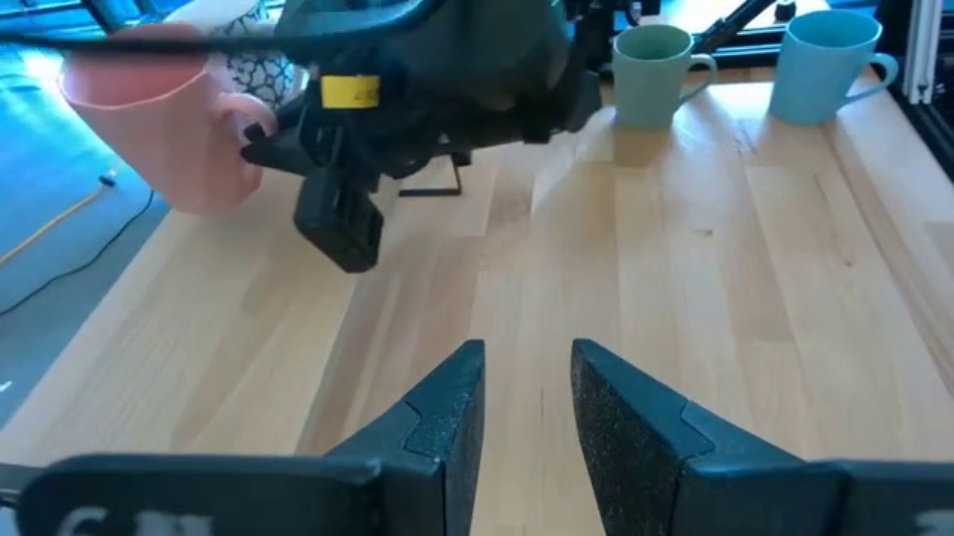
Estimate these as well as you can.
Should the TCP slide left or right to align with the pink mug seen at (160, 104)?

Easy: left.

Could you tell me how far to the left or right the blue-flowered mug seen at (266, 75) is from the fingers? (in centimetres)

Around 19 centimetres left.

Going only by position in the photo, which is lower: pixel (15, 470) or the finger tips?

Pixel (15, 470) is lower in the photo.

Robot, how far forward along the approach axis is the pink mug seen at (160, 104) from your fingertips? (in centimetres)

19 centimetres ahead.

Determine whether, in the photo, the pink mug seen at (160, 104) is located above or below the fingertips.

In the photo, the pink mug seen at (160, 104) is above the fingertips.

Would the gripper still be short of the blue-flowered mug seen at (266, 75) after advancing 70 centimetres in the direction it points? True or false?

false

